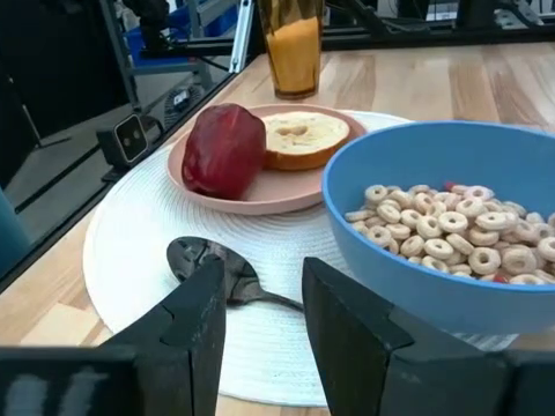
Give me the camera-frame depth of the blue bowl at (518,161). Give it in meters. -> 0.236
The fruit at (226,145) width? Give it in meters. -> 0.066
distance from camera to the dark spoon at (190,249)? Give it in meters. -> 0.280
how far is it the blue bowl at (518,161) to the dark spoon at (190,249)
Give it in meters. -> 0.225
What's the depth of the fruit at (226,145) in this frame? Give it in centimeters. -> 30.0
